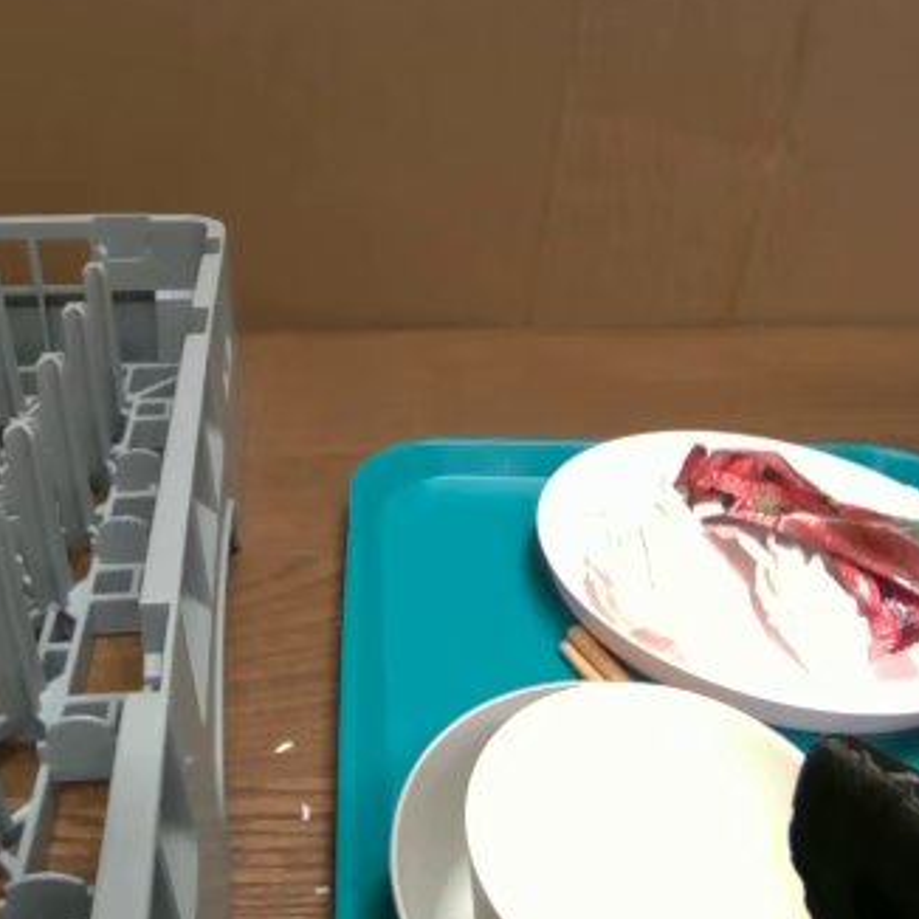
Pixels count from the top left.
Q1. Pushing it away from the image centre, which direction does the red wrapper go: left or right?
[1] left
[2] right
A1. [2]

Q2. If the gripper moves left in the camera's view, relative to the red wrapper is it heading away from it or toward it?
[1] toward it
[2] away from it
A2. [2]

